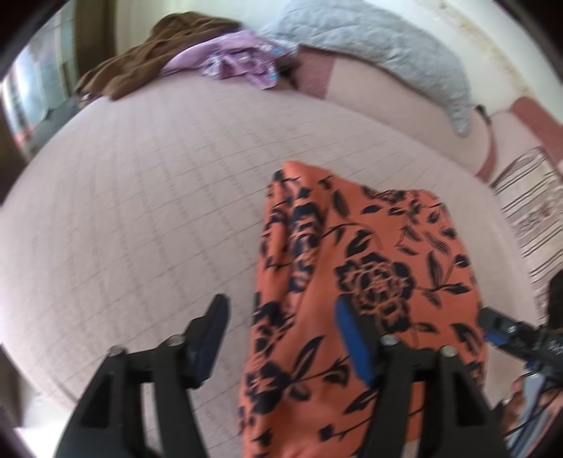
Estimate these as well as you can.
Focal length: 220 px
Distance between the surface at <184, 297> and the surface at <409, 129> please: 0.590 m
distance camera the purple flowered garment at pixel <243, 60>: 0.342 m
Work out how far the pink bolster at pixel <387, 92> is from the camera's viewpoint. 0.354 m
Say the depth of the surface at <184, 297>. 0.178 m
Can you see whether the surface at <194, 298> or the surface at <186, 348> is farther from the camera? the surface at <194, 298>
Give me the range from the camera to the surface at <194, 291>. 0.183 m
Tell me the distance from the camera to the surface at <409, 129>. 0.430 m
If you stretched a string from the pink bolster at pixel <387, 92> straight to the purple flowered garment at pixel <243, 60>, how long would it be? 0.322 m
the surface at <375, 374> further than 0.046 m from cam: yes
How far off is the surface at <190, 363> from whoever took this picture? 0.066 m
